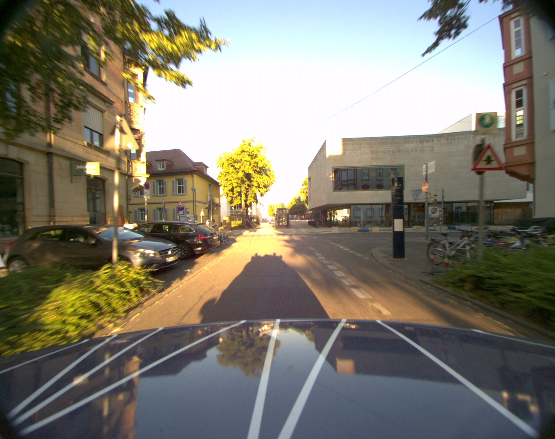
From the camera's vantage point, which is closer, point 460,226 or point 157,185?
point 460,226

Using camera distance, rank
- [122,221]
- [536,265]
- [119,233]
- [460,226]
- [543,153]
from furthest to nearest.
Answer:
[460,226] → [122,221] → [543,153] → [119,233] → [536,265]

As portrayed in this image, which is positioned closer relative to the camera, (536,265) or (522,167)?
(536,265)

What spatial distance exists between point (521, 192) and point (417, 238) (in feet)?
55.2

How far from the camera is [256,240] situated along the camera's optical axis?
1505 cm

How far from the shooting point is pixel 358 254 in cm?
878

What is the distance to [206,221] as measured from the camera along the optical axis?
28.9 meters

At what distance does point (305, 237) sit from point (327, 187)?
876 cm

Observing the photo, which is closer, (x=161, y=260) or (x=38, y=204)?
(x=161, y=260)

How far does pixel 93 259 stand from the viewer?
488cm

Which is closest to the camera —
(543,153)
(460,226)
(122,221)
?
(543,153)

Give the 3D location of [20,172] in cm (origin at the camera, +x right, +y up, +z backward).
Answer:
(-995, 191, -752)

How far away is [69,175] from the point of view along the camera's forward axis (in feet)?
29.3

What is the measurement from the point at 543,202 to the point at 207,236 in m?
13.3

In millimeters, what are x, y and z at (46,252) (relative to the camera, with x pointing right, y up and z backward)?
(-5910, -772, -4958)

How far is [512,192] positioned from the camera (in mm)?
20569

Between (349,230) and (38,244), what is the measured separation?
72.2ft

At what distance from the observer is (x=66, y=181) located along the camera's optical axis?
8824 millimetres

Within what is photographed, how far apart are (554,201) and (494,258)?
7321 millimetres

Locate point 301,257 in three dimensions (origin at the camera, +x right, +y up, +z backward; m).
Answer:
(0.97, -1.51, -8.24)

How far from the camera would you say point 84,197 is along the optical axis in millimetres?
9599

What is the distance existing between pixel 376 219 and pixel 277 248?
3496 cm

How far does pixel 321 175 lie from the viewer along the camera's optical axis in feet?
82.1
